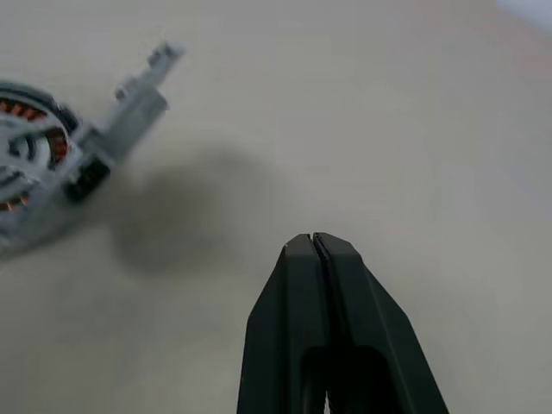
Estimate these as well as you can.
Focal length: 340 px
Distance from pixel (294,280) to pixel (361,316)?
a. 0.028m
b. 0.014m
b. 0.014m

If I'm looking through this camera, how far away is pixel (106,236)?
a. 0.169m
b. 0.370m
a. 0.169m

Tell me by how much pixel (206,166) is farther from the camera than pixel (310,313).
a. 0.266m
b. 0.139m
b. 0.139m

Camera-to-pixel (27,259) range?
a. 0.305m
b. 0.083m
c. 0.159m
c. 0.159m

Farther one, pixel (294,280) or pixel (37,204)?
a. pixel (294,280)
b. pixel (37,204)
b. pixel (37,204)

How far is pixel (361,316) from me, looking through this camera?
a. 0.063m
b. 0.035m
a. 0.063m

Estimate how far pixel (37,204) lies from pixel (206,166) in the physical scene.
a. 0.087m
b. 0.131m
a. 0.087m

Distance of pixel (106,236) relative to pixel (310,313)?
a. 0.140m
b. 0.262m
a. 0.140m

